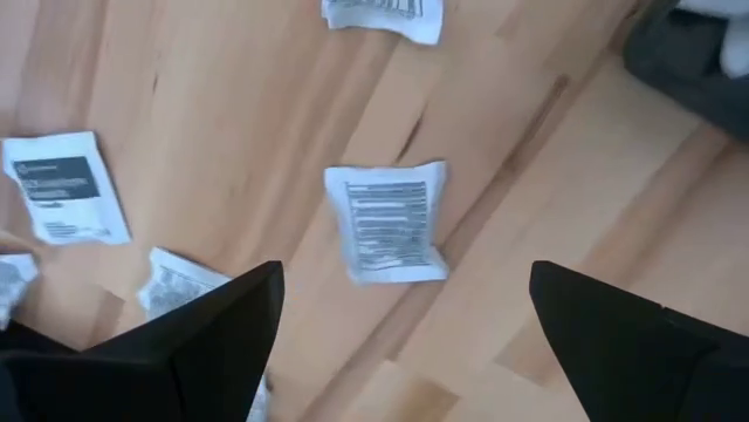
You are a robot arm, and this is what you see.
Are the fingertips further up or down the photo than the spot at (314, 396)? up
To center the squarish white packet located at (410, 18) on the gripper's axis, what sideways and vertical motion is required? right: 2 mm, then up: 76 mm
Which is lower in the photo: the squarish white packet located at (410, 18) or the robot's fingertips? the robot's fingertips
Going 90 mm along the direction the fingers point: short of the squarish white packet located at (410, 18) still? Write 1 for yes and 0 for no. 0
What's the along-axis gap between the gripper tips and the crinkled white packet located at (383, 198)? approximately 58 mm
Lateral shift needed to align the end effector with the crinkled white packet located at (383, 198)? left: 8 mm
